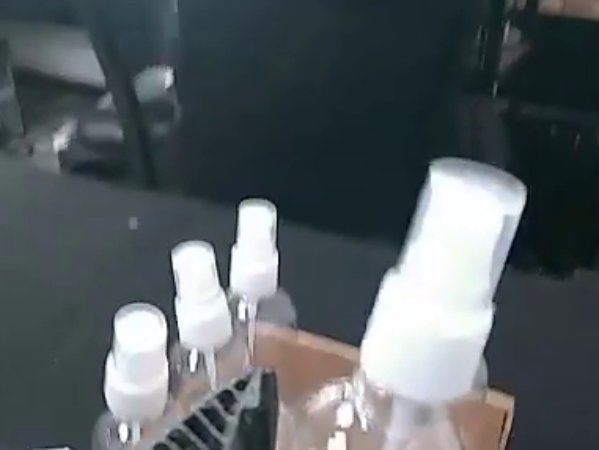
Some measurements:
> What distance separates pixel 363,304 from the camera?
18.1in
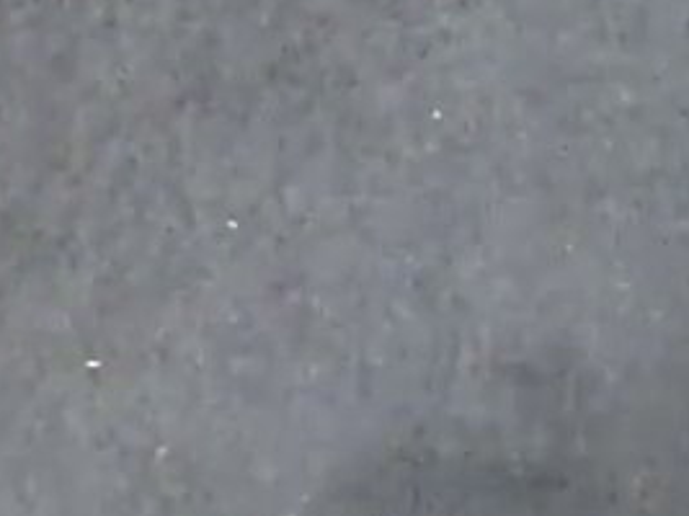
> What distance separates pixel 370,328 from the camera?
5.5in
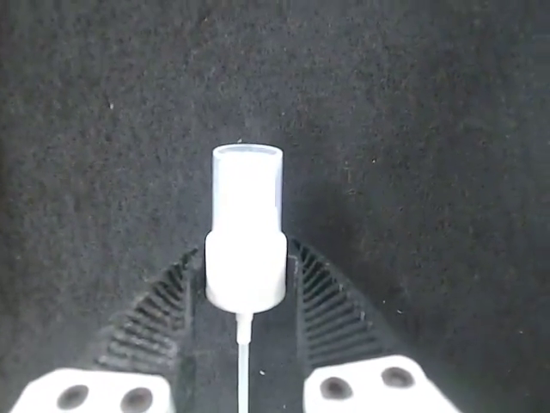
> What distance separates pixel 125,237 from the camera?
5.8in
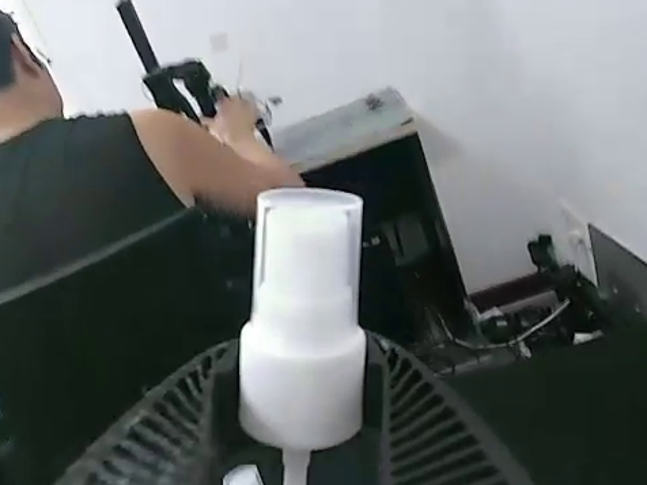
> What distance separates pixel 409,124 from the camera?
59.3in
